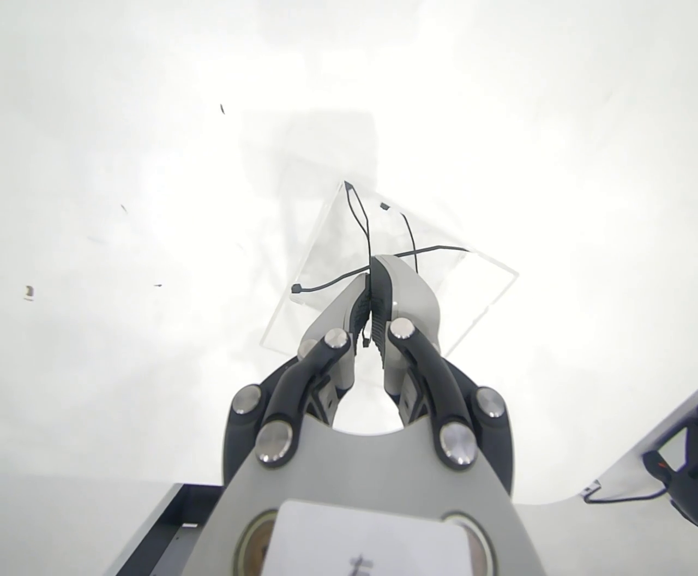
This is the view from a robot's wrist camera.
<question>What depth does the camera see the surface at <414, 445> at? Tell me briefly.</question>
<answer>Its depth is about 5.7 cm.</answer>
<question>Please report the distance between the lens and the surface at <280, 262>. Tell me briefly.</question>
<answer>Close to 14.7 cm.</answer>
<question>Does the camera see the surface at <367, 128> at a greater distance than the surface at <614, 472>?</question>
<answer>No</answer>
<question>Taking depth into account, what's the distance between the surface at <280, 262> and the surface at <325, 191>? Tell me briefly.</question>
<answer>Around 5.1 cm, point to point.</answer>
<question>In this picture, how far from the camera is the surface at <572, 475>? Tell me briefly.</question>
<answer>Maybe 27.5 cm.</answer>
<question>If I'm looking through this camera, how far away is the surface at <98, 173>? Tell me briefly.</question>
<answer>About 12.1 cm.</answer>
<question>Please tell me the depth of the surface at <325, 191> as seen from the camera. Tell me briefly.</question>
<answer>Roughly 13.0 cm from the viewpoint.</answer>
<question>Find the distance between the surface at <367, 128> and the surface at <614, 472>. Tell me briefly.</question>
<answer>roughly 247.0 cm</answer>
